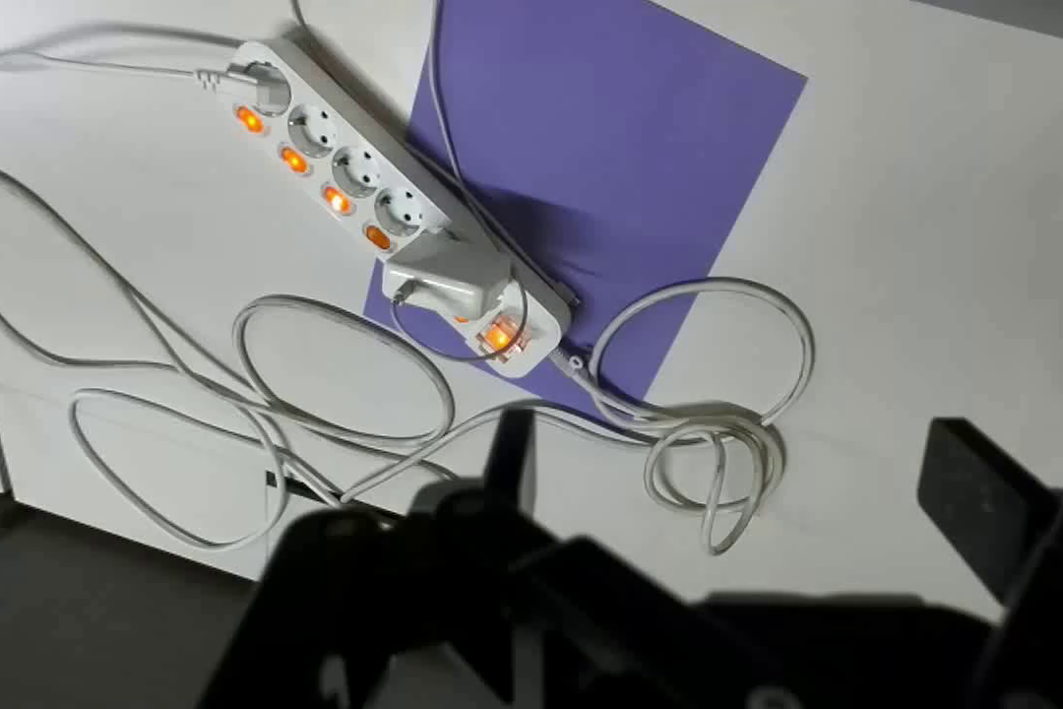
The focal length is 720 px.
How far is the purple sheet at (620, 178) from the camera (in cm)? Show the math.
Actual size: about 25.8 cm
Edge pixels: (420, 81), (729, 231)
Size in pixels = sqrt((729 - 420)^2 + (231 - 81)^2) = 343 px
Distance = focal length * actual size / size in pixels = 720 * 25.8 / 343 = 54.2 cm
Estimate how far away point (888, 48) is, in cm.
47.4
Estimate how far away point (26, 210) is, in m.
0.671
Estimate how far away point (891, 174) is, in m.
0.508
